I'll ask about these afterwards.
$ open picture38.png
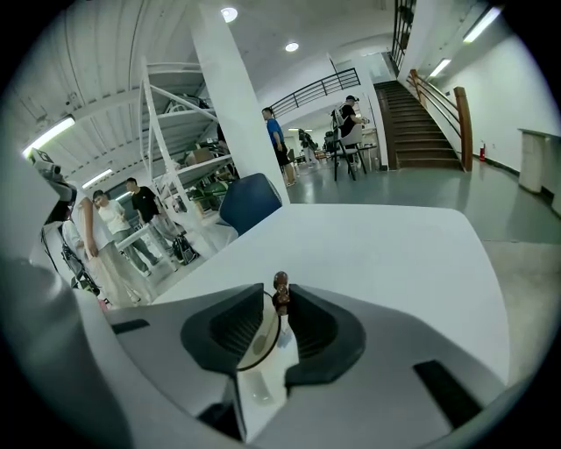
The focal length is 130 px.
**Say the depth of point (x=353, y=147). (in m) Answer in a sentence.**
In this image, the depth of point (x=353, y=147) is roughly 1.853m.

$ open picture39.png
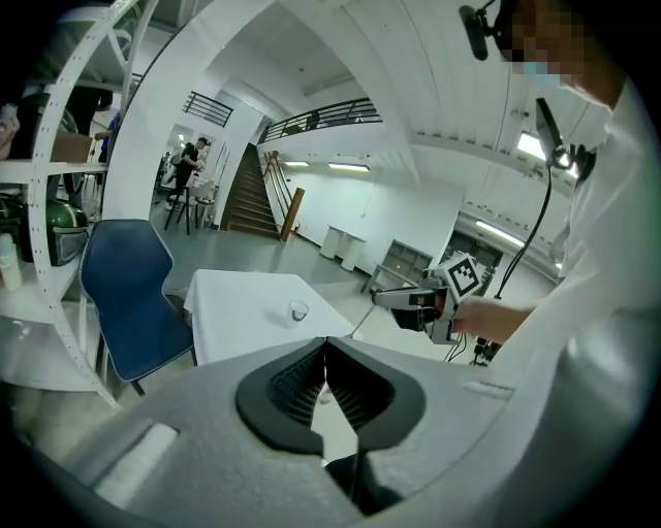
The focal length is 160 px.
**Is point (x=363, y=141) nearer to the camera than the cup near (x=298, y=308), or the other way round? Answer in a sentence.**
Comparing how far the cup near (x=298, y=308) and point (x=363, y=141) are from the camera, the nearer is the cup near (x=298, y=308).

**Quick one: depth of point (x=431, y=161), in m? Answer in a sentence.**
Point (x=431, y=161) appears at a camera distance of 2.246m.

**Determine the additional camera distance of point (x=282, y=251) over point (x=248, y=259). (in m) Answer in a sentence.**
The distance from the camera to point (x=282, y=251) exceeds that to point (x=248, y=259) by 0.900m.

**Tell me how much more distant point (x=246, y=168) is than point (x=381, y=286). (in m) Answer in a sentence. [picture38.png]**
Behind point (x=381, y=286), at a greater camera distance, sits point (x=246, y=168), by 0.786m.

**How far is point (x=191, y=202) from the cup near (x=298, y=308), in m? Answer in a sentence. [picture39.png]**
The distance of point (x=191, y=202) from the cup near (x=298, y=308) is about 2.379m.

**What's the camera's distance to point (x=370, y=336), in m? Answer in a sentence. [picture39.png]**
The distance between the lens and point (x=370, y=336) is 1.884m.

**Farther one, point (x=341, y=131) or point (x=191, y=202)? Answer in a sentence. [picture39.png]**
Of point (x=341, y=131) and point (x=191, y=202), the camera is farther from point (x=341, y=131).

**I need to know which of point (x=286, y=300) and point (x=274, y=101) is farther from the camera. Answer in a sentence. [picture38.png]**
In terms of distance to the camera, between point (x=286, y=300) and point (x=274, y=101) the larger belongs to point (x=274, y=101).

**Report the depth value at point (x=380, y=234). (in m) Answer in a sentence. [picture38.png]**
The estimated depth of point (x=380, y=234) from the camera is 0.247m.

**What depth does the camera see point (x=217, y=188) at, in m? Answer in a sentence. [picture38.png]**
Point (x=217, y=188) sits 1.049m from the camera.

